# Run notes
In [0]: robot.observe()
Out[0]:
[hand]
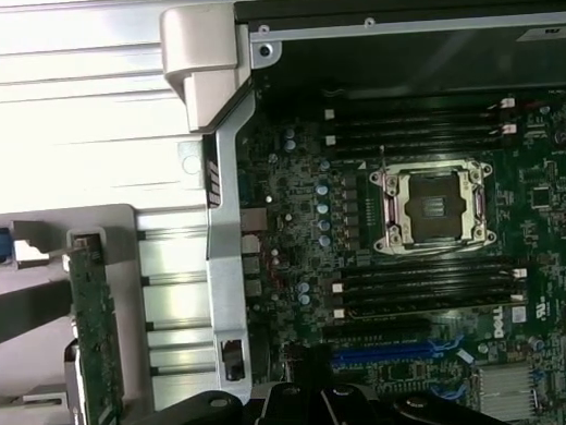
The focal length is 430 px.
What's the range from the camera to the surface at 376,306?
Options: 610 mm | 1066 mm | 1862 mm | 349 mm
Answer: 349 mm
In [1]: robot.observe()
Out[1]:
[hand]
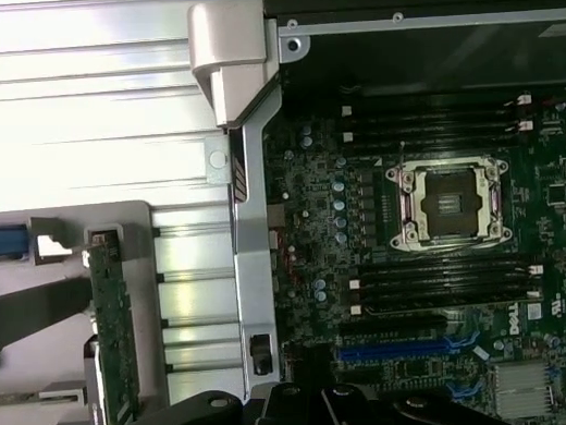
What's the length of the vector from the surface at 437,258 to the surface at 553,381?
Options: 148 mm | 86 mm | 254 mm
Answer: 148 mm
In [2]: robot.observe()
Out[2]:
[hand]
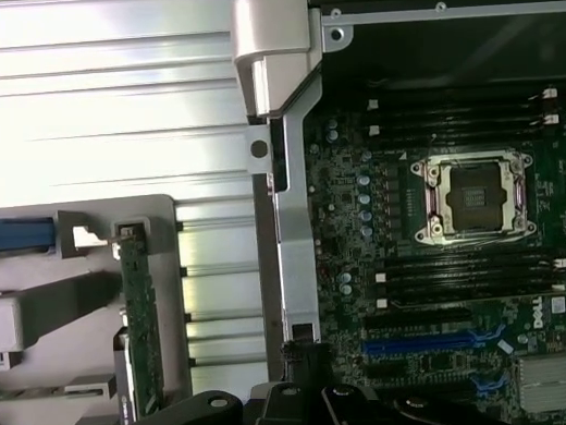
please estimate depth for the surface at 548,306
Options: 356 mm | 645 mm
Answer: 356 mm
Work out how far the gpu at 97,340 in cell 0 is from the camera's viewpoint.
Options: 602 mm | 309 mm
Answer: 309 mm
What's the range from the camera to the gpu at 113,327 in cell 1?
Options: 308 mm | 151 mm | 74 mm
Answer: 308 mm
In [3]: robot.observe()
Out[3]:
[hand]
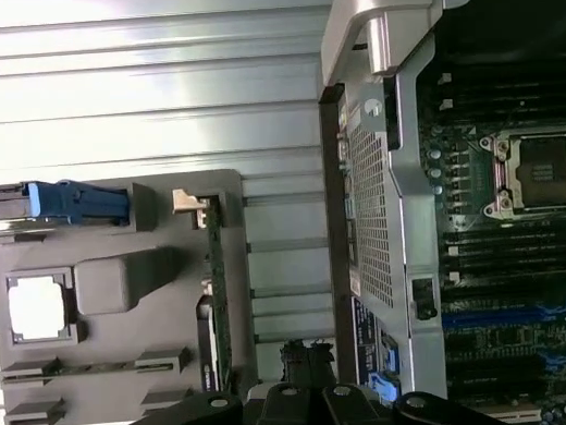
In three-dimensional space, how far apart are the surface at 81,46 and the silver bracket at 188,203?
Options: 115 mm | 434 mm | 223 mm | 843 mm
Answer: 223 mm
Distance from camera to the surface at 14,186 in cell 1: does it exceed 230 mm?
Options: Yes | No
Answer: Yes
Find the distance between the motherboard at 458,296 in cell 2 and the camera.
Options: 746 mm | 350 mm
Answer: 350 mm
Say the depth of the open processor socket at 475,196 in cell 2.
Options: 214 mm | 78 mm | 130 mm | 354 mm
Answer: 354 mm
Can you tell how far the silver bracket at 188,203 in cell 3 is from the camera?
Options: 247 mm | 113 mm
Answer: 247 mm
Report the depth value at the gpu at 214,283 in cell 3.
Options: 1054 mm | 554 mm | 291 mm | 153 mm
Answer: 291 mm
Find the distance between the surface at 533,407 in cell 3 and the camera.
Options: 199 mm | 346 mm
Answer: 346 mm
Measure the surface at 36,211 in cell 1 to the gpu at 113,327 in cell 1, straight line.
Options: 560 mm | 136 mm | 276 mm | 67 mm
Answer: 136 mm
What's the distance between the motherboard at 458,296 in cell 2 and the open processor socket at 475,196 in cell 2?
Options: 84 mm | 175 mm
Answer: 84 mm
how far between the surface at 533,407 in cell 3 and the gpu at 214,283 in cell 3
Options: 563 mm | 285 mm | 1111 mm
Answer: 285 mm
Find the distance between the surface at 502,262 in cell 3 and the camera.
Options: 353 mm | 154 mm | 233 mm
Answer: 353 mm
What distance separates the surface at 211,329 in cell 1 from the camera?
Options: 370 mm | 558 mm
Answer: 370 mm
